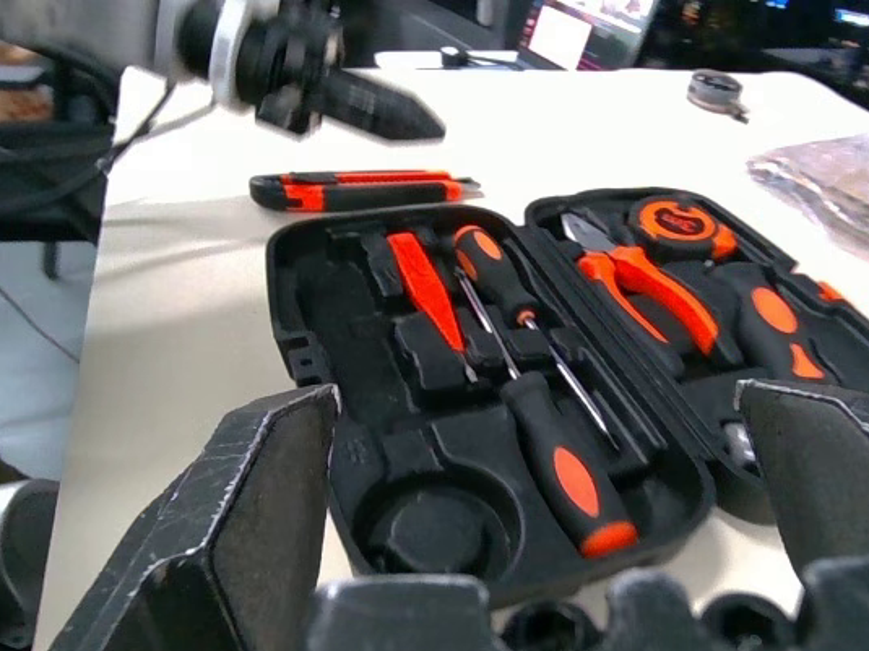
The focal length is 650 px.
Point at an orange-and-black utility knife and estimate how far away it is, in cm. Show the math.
Pixel: (366, 192)
Endpoints: (251, 194), (478, 189)
Span in the image = sqrt((478 - 251)^2 + (194 - 189)^2) = 227 px
Actual span ≈ 15.3 cm
Distance from the camera = focal length * actual span / span in the image = 650 * 15.3 / 227 = 43.8 cm
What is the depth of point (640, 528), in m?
0.24
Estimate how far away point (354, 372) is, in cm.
28.1
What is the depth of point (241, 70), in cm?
29.6
